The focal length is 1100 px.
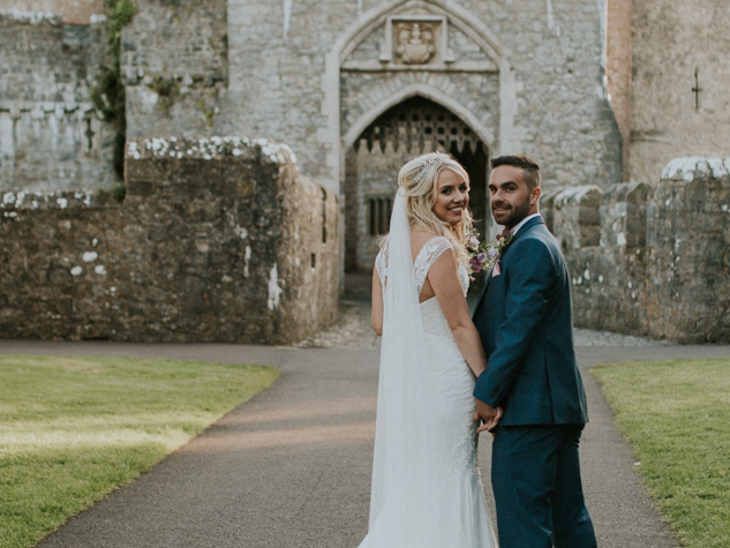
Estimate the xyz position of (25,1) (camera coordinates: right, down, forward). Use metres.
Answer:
(-11.64, -9.34, 40.01)

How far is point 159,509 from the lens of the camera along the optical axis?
625 cm

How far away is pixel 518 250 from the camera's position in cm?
403

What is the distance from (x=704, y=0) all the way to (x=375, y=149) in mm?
11134

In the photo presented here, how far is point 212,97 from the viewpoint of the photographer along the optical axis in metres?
25.4

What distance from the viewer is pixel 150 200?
49.8 ft

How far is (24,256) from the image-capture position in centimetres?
1543

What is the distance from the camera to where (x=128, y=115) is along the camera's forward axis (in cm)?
2558

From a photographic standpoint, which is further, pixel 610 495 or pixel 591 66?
pixel 591 66

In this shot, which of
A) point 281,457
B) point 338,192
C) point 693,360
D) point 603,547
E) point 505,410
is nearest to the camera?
point 505,410

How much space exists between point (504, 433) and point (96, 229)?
12085 mm

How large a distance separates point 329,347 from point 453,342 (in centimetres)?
1128

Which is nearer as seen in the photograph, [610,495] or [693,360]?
[610,495]

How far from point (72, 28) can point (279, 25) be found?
6.04m

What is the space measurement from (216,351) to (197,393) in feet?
12.4

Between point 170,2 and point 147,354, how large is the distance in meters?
13.9

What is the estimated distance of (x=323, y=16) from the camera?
80.8 ft

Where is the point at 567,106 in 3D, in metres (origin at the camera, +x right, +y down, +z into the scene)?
(4.55, -3.71, 24.58)

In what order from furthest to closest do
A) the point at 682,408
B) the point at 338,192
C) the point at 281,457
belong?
the point at 338,192 → the point at 682,408 → the point at 281,457

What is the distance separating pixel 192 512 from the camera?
619 cm

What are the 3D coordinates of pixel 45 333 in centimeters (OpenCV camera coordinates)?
(-432, 84, 1535)

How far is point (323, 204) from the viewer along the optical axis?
18248 millimetres

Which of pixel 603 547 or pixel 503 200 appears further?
pixel 603 547
